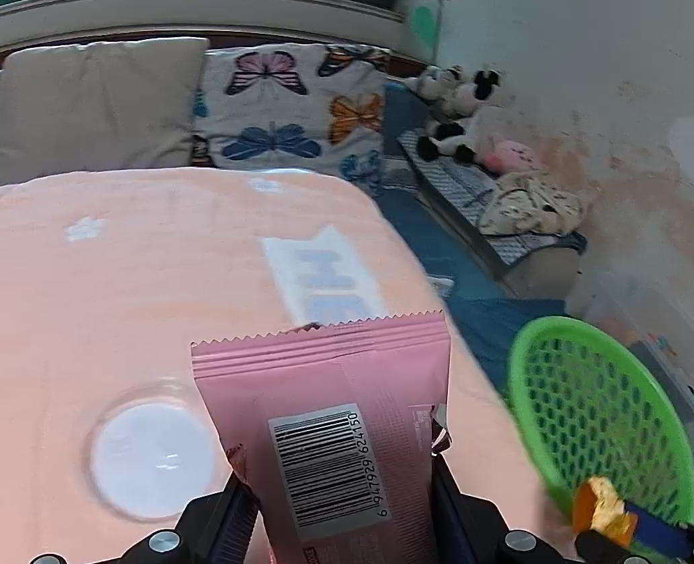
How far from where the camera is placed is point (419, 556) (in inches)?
3.32

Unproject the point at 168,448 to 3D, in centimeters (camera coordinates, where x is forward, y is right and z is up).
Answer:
(20.5, -10.1, -9.1)

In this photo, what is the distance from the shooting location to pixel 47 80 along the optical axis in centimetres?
76.8

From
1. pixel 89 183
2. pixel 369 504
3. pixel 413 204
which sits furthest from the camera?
pixel 413 204

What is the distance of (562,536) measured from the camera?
0.209 meters

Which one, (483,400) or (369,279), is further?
(369,279)

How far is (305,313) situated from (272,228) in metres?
0.126

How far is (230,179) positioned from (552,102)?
1.054 meters

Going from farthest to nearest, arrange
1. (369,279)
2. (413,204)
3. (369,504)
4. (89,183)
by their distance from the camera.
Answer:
(413,204) > (89,183) > (369,279) > (369,504)

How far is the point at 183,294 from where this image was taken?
12.24 inches

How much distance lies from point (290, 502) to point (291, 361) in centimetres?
3.6

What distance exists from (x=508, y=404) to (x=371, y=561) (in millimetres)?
254

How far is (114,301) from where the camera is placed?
0.943 feet

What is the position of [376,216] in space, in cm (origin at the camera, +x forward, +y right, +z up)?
(49.2, 3.5, 7.8)

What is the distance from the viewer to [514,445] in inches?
10.37

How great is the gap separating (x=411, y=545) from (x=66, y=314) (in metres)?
0.295

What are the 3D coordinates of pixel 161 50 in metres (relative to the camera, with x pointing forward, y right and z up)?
(0.871, -0.455, 0.614)

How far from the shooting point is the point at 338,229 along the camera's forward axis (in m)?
0.445

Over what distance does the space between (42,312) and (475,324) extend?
80.4 cm

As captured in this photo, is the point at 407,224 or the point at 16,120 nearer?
the point at 16,120

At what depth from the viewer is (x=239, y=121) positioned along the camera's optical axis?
1014 millimetres

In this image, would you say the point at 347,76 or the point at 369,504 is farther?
the point at 347,76

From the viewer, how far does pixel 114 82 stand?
33.24 inches
